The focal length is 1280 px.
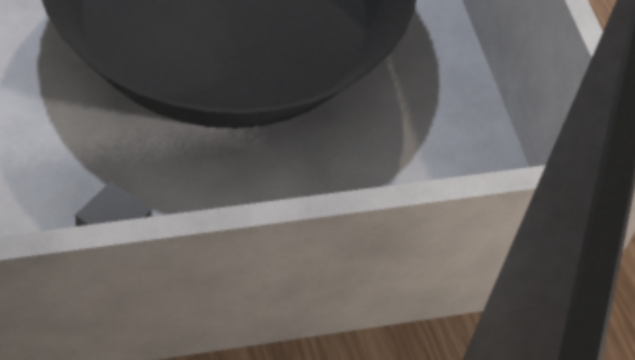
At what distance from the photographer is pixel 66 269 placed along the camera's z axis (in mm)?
597

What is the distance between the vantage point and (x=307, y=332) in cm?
70.5

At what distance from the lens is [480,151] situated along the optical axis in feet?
2.611

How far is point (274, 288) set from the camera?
0.657 metres

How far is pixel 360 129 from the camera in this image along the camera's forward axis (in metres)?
0.796

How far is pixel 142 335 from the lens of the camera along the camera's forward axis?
0.665 meters

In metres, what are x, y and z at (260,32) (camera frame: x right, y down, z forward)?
(-0.037, -0.096, 0.829)

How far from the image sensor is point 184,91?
31.23 inches

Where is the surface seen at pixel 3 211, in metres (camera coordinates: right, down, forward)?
(-0.181, 0.018, 0.732)

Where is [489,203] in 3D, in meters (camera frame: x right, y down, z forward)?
(0.085, 0.012, 0.637)

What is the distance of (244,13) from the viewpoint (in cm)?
83.7

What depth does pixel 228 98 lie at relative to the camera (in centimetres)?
79.4
